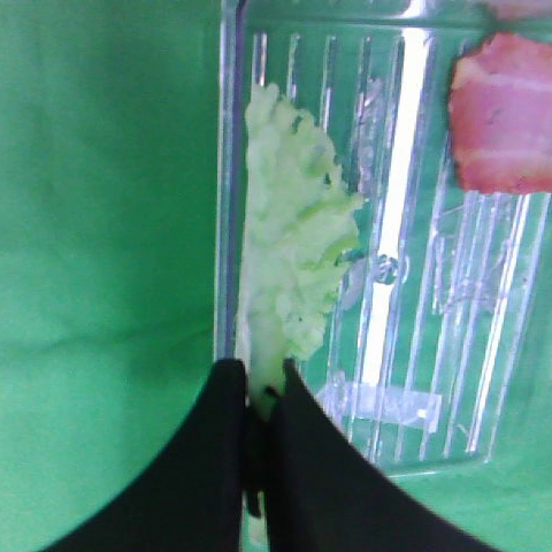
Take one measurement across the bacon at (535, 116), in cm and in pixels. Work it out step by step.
Real span: about 4.7 cm
Opposite edges: (532, 191), (539, 43)
Apparent span = sqrt((539 - 532)^2 + (191 - 43)^2) = 148 px
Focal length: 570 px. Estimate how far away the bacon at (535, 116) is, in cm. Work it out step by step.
Distance from the camera = focal length * real span / apparent span = 570 * 4.7 / 148 = 18.1 cm
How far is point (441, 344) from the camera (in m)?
0.220
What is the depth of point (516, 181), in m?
0.193
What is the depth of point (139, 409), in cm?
20.5
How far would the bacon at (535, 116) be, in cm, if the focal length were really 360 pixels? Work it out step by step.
Distance from the camera = focal length * real span / apparent span = 360 * 4.7 / 148 = 11.4 cm
